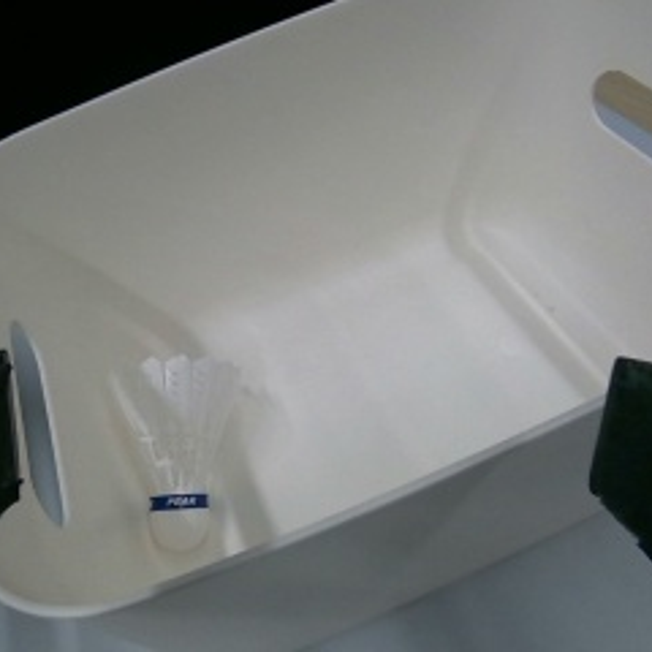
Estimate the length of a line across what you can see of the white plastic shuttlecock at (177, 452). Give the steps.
True size: about 9.6 cm
Edges: (177, 357), (177, 550)
Apparent size = 550 - 357 = 193 px
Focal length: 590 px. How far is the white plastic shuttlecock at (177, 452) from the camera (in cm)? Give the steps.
Distance = focal length * true size / apparent size = 590 * 9.6 / 193 = 29.3 cm
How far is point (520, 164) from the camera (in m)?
0.294
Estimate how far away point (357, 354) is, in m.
0.305
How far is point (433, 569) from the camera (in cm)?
18.6
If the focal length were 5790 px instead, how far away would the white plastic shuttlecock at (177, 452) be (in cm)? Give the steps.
Distance = focal length * true size / apparent size = 5790 * 9.6 / 193 = 288.0 cm
